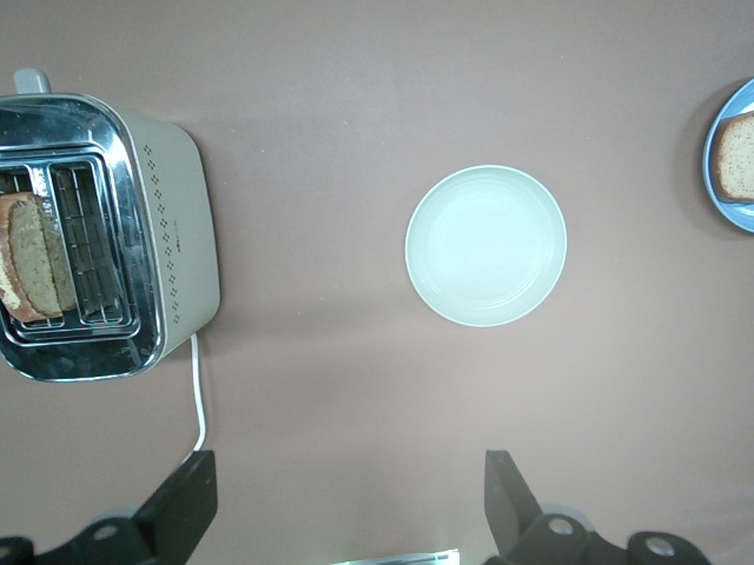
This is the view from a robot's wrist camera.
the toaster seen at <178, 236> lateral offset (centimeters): left 19.1
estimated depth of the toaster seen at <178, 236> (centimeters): 45.1
